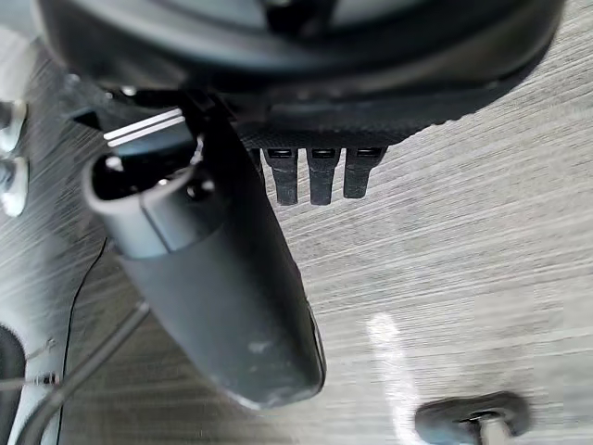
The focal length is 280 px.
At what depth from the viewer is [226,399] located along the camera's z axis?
74.8cm

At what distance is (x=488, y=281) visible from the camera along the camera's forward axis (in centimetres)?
49.4

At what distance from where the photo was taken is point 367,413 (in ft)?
1.91

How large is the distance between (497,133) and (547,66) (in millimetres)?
133

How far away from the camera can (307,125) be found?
0.202ft

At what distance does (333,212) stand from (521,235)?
350mm

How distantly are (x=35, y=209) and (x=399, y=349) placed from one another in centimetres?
153.2

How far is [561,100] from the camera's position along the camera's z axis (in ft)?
1.50

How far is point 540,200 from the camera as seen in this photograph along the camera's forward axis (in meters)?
0.47

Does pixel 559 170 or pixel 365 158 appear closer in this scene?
pixel 365 158

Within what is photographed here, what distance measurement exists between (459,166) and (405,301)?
28.2 centimetres

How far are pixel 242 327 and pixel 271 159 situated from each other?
78 millimetres

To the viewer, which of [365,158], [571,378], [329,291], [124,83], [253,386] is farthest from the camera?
[329,291]

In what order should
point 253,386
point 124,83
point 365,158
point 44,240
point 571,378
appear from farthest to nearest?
1. point 44,240
2. point 571,378
3. point 365,158
4. point 253,386
5. point 124,83

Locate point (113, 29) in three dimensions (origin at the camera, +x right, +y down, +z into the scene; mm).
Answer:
(-27, -28, 39)

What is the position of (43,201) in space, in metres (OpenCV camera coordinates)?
(-1.102, -0.104, 1.179)

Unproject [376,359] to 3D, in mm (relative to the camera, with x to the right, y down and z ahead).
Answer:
(157, 278, 580)

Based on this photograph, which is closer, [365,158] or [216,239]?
[216,239]

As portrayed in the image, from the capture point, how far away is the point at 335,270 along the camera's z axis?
24.91 inches

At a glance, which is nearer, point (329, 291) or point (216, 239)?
point (216, 239)

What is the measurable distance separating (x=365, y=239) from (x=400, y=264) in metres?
0.09

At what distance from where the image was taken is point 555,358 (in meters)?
0.44

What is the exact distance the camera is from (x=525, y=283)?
468 mm
